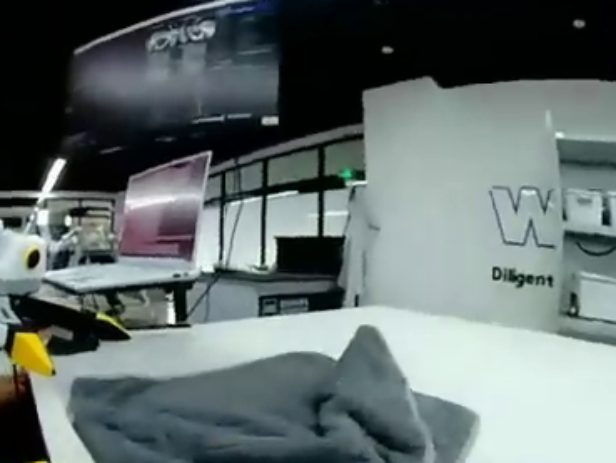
Which one is closer up, the spot at column 343, row 191 or the spot at column 364, row 286?
Answer: Going with the spot at column 364, row 286.
Which is closer: the spot at column 404, row 126, the spot at column 264, row 296?
Answer: The spot at column 264, row 296 is the nearer one.
How far does the spot at column 343, row 191 sit from the spot at column 264, row 296?
Answer: About 2.05 m apart.
Based on this photo, what's the distance between the spot at column 404, row 126 and the spot at column 261, row 284?
Answer: Roughly 1.91 m in a straight line.
Find out if the spot at column 493, row 154 is farther than 3.6 m from the camera
(Y/N)
Answer: N.
what depth is the spot at column 536, row 268 at
Answer: It's roughly 2.28 m from the lens.
